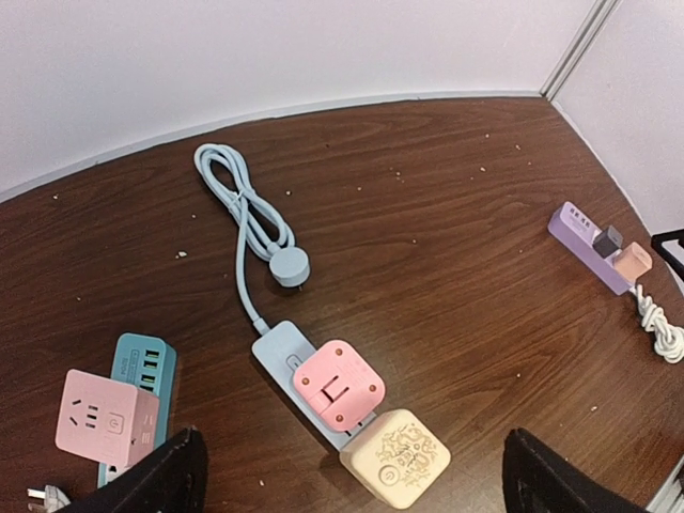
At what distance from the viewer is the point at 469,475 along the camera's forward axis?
11.65 inches

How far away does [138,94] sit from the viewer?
35.4 centimetres

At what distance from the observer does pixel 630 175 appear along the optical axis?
54.9 centimetres

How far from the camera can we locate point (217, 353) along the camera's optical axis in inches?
12.26

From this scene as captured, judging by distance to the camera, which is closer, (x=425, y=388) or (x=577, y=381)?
(x=425, y=388)

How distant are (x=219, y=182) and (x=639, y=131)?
2.445ft

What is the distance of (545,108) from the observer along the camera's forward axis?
625 millimetres

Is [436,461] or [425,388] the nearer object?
[436,461]

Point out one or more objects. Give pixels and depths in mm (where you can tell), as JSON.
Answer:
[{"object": "light blue strip", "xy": [277, 347], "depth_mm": 297}, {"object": "pink cube adapter", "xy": [105, 417], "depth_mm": 188}, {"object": "teal strip", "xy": [141, 366], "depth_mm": 263}, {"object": "beige cube", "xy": [395, 457], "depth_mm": 218}, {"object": "light blue cord", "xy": [249, 214]}, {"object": "pink plug", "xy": [339, 385], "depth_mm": 273}]

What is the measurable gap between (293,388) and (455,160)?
0.377 meters

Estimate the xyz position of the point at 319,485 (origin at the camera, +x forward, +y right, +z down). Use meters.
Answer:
(0.273, -0.028, 0.191)

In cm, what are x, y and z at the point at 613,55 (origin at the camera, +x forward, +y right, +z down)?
(50.7, 53.3, -42.9)

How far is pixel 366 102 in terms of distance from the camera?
51.0 cm

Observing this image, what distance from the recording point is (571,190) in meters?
0.514

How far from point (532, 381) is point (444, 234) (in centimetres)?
20.0

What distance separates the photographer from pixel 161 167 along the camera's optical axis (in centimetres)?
39.3

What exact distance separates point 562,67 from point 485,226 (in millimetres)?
514

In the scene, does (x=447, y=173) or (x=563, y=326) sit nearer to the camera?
(x=563, y=326)
